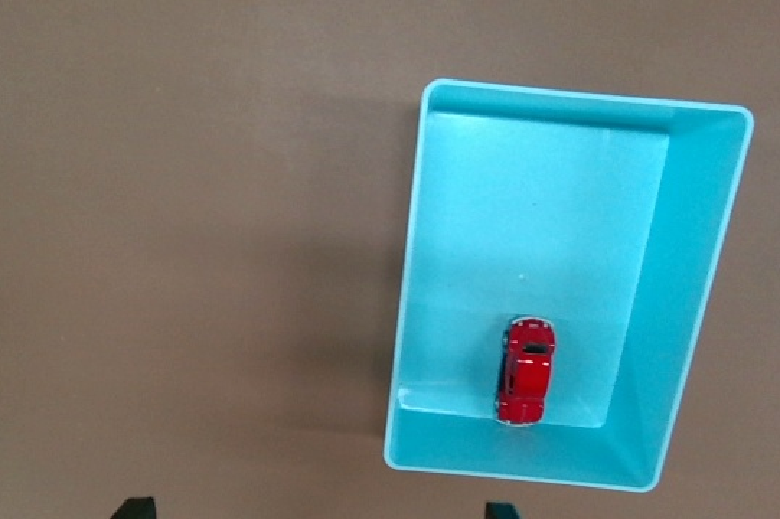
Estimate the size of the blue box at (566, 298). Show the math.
Physical size ≈ 31.8 cm
Edges: (547, 482), (589, 93)
Size in pixels = √((589 − 547)² + (482 − 93)²) = 391 px
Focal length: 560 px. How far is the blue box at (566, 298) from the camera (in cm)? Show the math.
Depth = focal length × physical size ÷ size in pixels = 560 × 31.8 ÷ 391 = 45.5 cm
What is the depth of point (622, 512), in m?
0.600
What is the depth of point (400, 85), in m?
0.497
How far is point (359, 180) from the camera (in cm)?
52.1
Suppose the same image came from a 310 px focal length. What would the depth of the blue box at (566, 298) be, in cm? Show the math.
Depth = focal length × physical size ÷ size in pixels = 310 × 31.8 ÷ 391 = 25.2 cm
